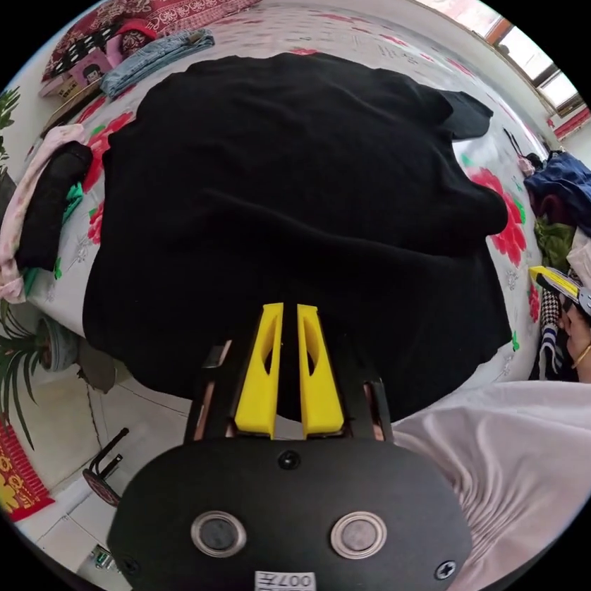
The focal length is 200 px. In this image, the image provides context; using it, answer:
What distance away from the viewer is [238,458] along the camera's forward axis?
0.04 m

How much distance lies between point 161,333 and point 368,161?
0.965ft

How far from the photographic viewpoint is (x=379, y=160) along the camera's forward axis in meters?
0.19

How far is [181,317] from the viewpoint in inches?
6.81

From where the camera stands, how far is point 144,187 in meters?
0.19

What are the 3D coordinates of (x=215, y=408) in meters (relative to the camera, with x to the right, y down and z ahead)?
(-0.029, 0.041, 0.061)

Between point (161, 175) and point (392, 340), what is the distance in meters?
0.33

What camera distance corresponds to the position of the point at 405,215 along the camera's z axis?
7.48 inches

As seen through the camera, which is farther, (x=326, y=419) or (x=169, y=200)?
(x=169, y=200)

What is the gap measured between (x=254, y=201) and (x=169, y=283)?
4.61 inches

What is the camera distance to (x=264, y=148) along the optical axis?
183 mm

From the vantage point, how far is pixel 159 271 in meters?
0.18

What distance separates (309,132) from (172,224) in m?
0.19

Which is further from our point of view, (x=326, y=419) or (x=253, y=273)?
(x=253, y=273)

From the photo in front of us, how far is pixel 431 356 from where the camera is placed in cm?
17.8

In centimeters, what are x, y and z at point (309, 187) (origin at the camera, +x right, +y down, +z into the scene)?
(1.4, -10.6, 18.0)

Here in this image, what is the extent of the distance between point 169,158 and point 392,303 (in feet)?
1.05

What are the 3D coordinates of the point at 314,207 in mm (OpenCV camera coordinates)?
(18, -84, 178)

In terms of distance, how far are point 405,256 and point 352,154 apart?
131mm

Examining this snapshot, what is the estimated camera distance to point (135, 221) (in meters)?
0.18

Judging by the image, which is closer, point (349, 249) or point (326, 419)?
point (326, 419)
